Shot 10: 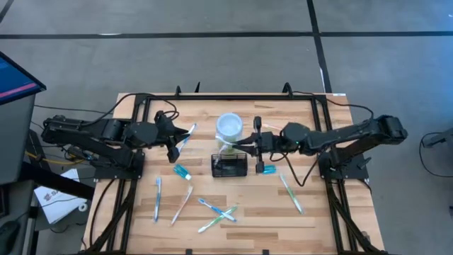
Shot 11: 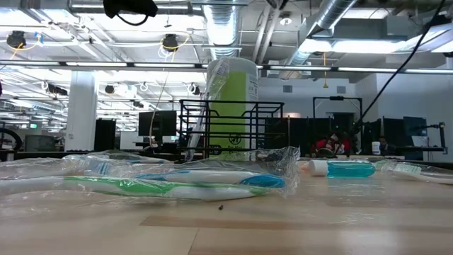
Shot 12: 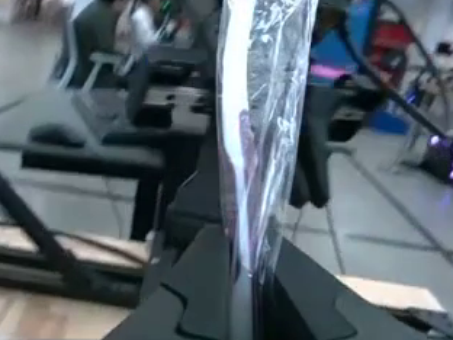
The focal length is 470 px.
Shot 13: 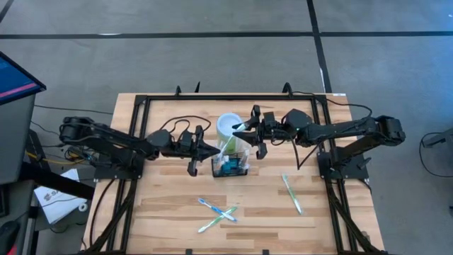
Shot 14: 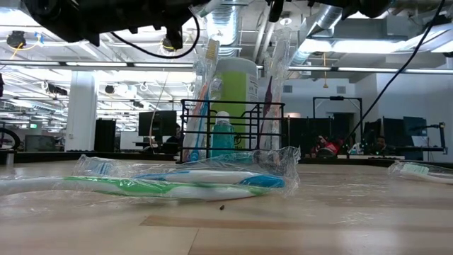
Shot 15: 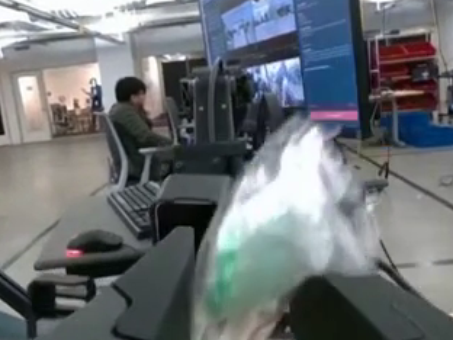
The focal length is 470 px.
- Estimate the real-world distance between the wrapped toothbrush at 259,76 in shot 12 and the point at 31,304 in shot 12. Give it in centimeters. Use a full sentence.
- Taking depth into account, the wrapped toothbrush at 259,76 in shot 12 and the point at 31,304 in shot 12 are 56.3 centimetres apart.
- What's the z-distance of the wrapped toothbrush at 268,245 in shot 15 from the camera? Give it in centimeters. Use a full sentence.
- The photo places the wrapped toothbrush at 268,245 in shot 15 at a depth of 9.0 centimetres.
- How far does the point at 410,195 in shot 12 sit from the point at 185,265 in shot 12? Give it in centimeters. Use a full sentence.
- From the point at 185,265 in shot 12 to the point at 410,195 in shot 12 it is 444.3 centimetres.
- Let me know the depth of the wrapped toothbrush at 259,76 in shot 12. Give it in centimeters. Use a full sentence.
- In camera coordinates, the wrapped toothbrush at 259,76 in shot 12 has a depth of 10.1 centimetres.
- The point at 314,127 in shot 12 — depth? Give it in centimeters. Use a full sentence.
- The z-distance from the camera to the point at 314,127 in shot 12 is 30.0 centimetres.
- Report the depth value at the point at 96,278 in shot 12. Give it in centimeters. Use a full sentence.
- The range from the camera to the point at 96,278 in shot 12 is 60.8 centimetres.
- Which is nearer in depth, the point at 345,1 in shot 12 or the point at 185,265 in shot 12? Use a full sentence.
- Comparing the point at 345,1 in shot 12 and the point at 185,265 in shot 12, the smaller distance from the camera belongs to the point at 185,265 in shot 12.
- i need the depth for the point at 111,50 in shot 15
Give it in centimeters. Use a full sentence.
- Measured from the camera, the point at 111,50 in shot 15 is 514.3 centimetres away.
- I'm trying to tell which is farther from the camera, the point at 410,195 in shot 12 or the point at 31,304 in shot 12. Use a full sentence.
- Of the point at 410,195 in shot 12 and the point at 31,304 in shot 12, the one sitting further away is the point at 410,195 in shot 12.
